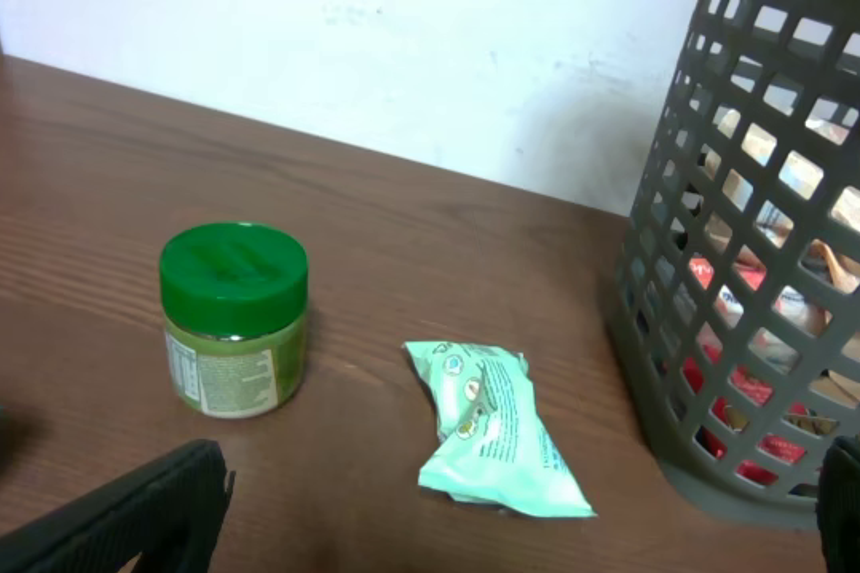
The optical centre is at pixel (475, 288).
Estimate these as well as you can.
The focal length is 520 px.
Input: Give the mint-green packet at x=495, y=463's location relative to the fingertip point as (x, y, z) in mm; axes follow the camera with x forward, y left, z up.
Output: [145, -10, -48]
Input: What translation, in mm, carries the fingertip point onto the green-lidded jar? Express it along the camera axes: x forward, y left, z up.
Output: [149, 113, 46]
